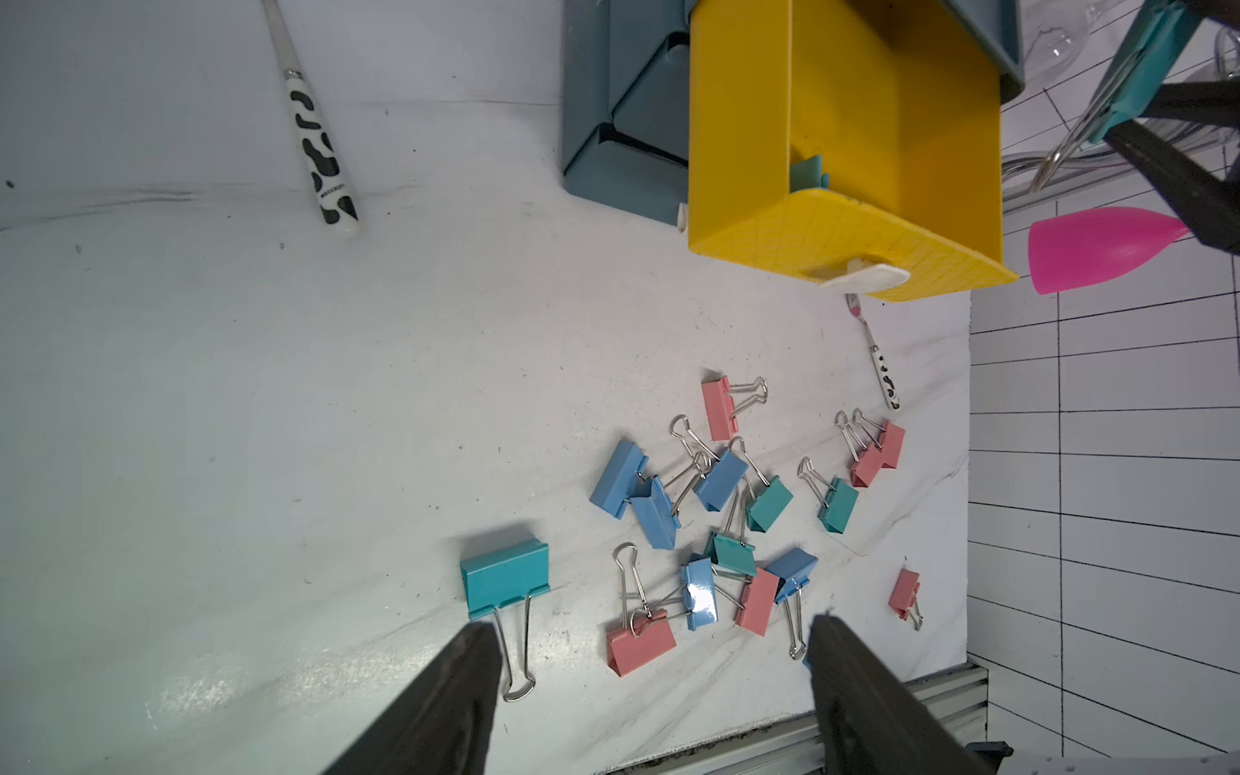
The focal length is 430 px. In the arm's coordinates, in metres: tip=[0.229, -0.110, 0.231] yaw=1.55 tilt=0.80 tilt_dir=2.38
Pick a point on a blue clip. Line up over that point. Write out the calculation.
Blue clip: pixel (622, 475)
Spot straight below the gripper: (443, 502)
Error right in the image ≈ 0.124 m
Error up in the image ≈ 0.010 m
Image right, in the arm's axes = (cos(yaw), sin(yaw)) = (cos(1.55), sin(1.55)) = (0.021, 1.000)
Image up, in the arm's axes = (-sin(yaw), cos(yaw)) = (-1.000, 0.021)
Move = error right · image right + error up · image up = 0.124 · (0.021, 1.000) + 0.010 · (-1.000, 0.021) = (-0.007, 0.124) m
Target = tip + move = (0.229, -0.110) + (-0.007, 0.124) = (0.222, 0.014) m
Distance to move = √((-0.007)² + 0.124²) = 0.124 m
Already lined up (within 0.02 m)? 0.124 ≥ 0.02, so no
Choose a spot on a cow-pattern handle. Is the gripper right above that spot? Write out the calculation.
Cow-pattern handle: pixel (333, 192)
Spot straight below the gripper: (443, 502)
Error right in the image ≈ -0.064 m
Error up in the image ≈ 0.164 m
Image right, in the arm's axes = (cos(yaw), sin(yaw)) = (cos(1.55), sin(1.55)) = (0.021, 1.000)
Image up, in the arm's axes = (-sin(yaw), cos(yaw)) = (-1.000, 0.021)
Move = error right · image right + error up · image up = -0.064 · (0.021, 1.000) + 0.164 · (-1.000, 0.021) = (-0.165, -0.061) m
Target = tip + move = (0.229, -0.110) + (-0.165, -0.061) = (0.064, -0.171) m
Distance to move = √((-0.165)² + (-0.061)²) = 0.176 m
Lined up (within 0.02 m)? 0.176 ≥ 0.02, so no
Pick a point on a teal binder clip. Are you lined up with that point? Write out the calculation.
Teal binder clip: pixel (837, 502)
Spot straight below the gripper: (443, 502)
Error right in the image ≈ 0.388 m
Error up in the image ≈ -0.031 m
Image right, in the arm's axes = (cos(yaw), sin(yaw)) = (cos(1.55), sin(1.55)) = (0.021, 1.000)
Image up, in the arm's axes = (-sin(yaw), cos(yaw)) = (-1.000, 0.021)
Move = error right · image right + error up · image up = 0.388 · (0.021, 1.000) + (-0.031) · (-1.000, 0.021) = (0.039, 0.387) m
Target = tip + move = (0.229, -0.110) + (0.039, 0.387) = (0.268, 0.277) m
Distance to move = √(0.039² + 0.387²) = 0.389 m
Lined up (within 0.02 m)? 0.389 ≥ 0.02, so no
